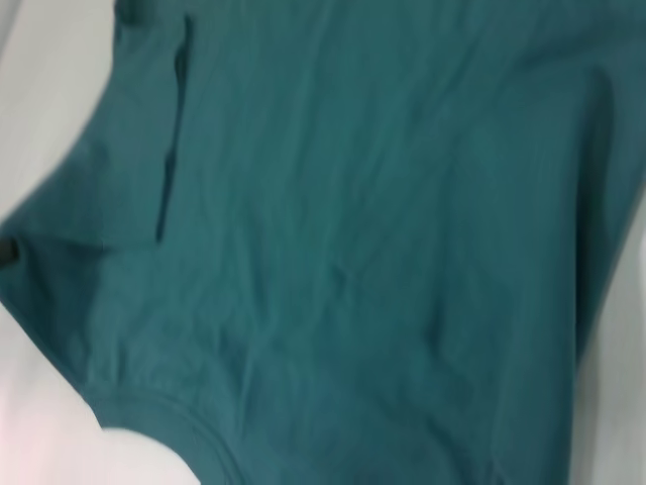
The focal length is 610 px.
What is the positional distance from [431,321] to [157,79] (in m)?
0.325

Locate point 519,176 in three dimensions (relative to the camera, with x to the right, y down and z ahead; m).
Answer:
(0.083, -0.030, 0.269)

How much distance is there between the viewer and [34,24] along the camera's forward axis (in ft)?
2.383

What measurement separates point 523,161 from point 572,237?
0.144 feet

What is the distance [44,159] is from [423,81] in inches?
17.16

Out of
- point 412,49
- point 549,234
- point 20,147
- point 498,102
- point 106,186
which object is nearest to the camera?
point 549,234

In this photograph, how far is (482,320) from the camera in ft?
0.860

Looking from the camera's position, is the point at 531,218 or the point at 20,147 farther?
the point at 20,147

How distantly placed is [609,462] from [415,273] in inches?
4.37

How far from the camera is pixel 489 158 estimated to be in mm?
282

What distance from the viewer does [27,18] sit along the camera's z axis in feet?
2.455

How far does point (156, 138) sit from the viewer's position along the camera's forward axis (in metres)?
0.471

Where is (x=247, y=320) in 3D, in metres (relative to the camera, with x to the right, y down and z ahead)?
(-0.048, 0.044, 0.357)

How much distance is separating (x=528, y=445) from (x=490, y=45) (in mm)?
184

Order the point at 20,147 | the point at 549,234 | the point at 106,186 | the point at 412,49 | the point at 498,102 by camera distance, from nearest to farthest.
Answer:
the point at 549,234 < the point at 498,102 < the point at 412,49 < the point at 106,186 < the point at 20,147

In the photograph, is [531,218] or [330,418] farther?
[330,418]

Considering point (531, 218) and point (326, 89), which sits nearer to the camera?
point (531, 218)

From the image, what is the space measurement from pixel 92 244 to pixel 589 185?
0.381 m

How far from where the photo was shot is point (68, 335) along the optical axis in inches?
18.67

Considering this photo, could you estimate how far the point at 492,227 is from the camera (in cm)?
27.1

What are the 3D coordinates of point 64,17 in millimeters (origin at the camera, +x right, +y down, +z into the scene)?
(-288, -247, 671)

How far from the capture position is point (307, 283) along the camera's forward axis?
0.335 meters

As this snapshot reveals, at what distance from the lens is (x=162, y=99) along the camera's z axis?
48.0 cm
